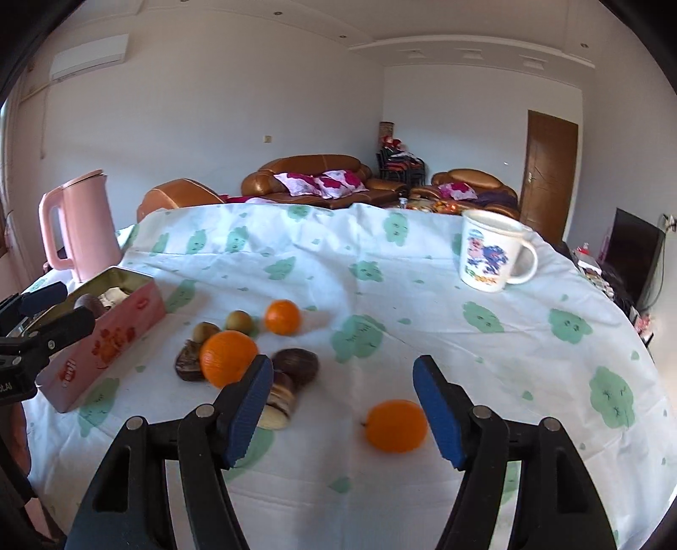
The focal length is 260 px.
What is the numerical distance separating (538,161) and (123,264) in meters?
4.608

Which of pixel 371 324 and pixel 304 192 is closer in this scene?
pixel 371 324

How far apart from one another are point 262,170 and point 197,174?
74.5 centimetres

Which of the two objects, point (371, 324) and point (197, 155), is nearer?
point (371, 324)

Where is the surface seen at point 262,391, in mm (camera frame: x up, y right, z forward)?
(-39, -31, 92)

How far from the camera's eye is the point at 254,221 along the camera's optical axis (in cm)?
45.0

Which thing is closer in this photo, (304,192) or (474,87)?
(304,192)

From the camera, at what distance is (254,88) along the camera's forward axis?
7.043 feet

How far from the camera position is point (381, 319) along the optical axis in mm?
264

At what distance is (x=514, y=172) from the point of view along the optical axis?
3.077 metres

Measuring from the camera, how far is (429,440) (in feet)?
0.487

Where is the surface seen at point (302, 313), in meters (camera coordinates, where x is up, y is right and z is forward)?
(-0.023, -0.042, 0.278)

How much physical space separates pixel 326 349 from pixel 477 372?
0.452 feet

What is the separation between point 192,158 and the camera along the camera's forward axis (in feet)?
6.624

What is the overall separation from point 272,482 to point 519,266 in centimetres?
39.4

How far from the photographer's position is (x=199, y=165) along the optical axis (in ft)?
6.913

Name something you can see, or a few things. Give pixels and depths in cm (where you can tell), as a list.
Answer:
- small orange citrus fruit (396, 425): 13.8 cm
- pink plastic kettle (83, 229)
- white cartoon-print mug (493, 254): 29.3 cm

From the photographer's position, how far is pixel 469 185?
320.6 cm
